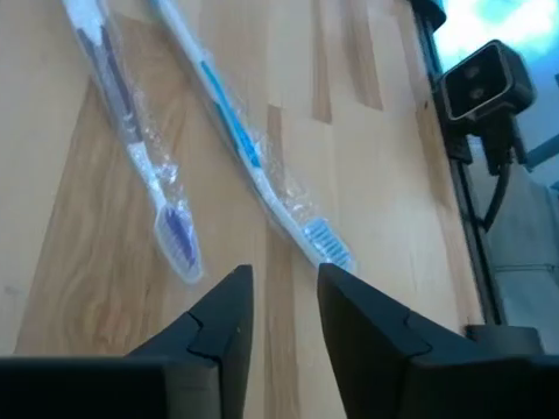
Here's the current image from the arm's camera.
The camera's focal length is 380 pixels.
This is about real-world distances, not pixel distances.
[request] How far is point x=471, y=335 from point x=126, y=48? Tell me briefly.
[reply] I'd say 23.6 centimeters.
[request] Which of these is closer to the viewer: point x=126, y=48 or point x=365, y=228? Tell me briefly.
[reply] Going with point x=126, y=48.
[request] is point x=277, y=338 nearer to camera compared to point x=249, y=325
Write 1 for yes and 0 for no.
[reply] 0
